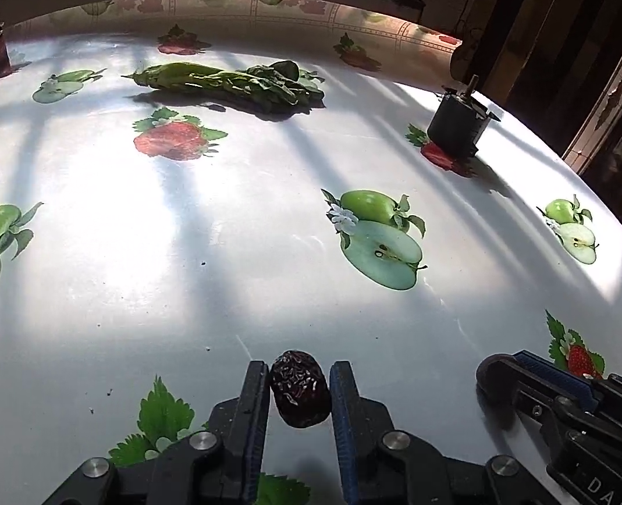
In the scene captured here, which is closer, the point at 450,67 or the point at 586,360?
the point at 586,360

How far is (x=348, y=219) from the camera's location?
234mm

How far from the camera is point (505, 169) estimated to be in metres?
0.380

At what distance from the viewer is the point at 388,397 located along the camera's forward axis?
157 mm

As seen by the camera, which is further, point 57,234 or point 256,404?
point 57,234

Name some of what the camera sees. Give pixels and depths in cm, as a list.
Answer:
- tablecloth (184,265): 17.8 cm

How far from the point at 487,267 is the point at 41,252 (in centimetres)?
29.3

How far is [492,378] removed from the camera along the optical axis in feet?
0.516

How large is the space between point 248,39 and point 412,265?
41.7 centimetres

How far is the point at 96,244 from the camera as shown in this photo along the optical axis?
0.563ft

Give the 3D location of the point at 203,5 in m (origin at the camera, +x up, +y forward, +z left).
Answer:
(0.363, 0.413, 0.150)

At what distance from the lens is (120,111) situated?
26.6 cm

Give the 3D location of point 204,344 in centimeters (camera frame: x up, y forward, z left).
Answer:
(-4.1, 15.3, 4.8)

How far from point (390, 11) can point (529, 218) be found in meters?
1.105

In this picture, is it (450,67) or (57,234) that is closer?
(57,234)

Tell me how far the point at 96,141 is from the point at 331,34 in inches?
16.12

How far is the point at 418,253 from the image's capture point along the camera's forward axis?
23.1 cm

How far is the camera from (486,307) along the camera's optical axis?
0.704ft
